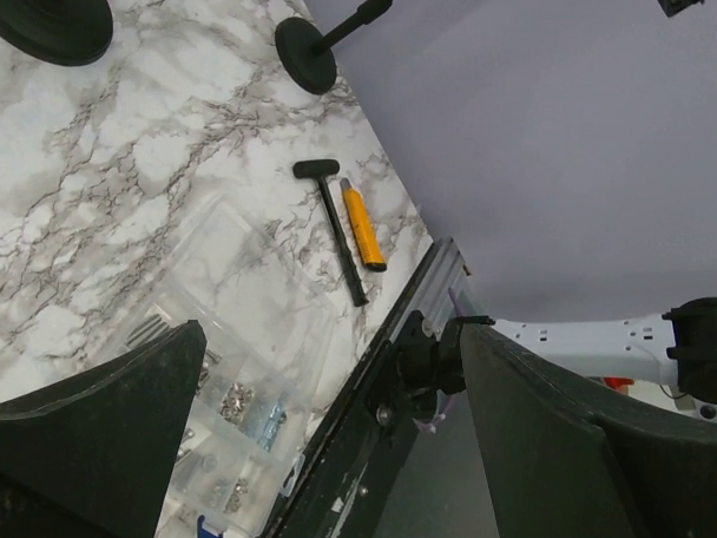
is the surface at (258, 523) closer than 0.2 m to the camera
no
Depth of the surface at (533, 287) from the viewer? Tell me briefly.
Roughly 0.858 m.
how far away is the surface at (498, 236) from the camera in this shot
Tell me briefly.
Estimated at 0.831 m.
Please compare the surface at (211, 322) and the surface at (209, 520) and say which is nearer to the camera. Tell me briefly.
The surface at (209, 520) is in front.
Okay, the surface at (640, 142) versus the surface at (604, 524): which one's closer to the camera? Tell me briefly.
Pretty sure it's the surface at (604, 524).
